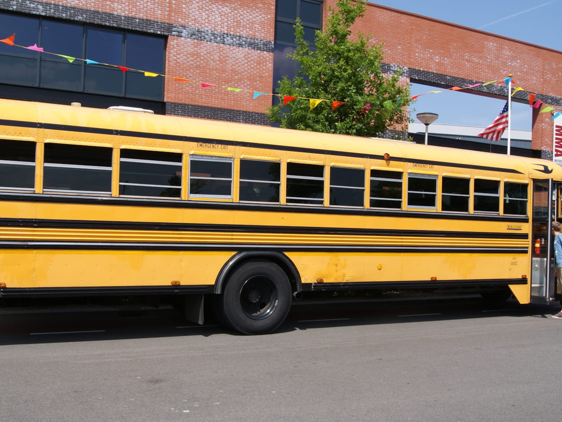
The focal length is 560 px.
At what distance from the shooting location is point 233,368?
6077 millimetres

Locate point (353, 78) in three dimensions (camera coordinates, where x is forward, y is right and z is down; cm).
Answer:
(1334, 170, -314)

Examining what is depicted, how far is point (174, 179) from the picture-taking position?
24.4 feet

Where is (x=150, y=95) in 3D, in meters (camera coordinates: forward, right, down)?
(16.27, -3.81, -3.37)

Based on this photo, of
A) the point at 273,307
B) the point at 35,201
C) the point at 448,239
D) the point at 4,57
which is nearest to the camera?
the point at 35,201

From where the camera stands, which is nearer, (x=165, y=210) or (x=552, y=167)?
(x=165, y=210)

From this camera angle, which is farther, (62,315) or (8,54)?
(8,54)

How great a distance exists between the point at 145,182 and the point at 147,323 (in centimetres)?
249

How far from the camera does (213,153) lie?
25.1 feet

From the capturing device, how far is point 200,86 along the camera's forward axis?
55.0 feet

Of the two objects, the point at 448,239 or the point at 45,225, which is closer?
the point at 45,225

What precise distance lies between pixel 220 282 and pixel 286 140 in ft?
7.41

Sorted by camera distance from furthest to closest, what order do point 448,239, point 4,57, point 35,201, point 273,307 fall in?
point 4,57
point 448,239
point 273,307
point 35,201

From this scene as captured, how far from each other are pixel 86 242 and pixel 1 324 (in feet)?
7.66

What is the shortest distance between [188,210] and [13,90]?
9.72 metres

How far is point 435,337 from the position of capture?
828 centimetres

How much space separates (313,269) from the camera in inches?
328

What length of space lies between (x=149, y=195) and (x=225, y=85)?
10.4m

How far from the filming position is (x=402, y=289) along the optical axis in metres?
9.23

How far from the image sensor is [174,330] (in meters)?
8.11

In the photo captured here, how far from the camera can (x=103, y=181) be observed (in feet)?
23.1

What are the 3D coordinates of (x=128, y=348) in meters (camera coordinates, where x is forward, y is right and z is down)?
(6.93, -1.89, 1.69)

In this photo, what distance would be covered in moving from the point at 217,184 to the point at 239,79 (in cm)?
1013
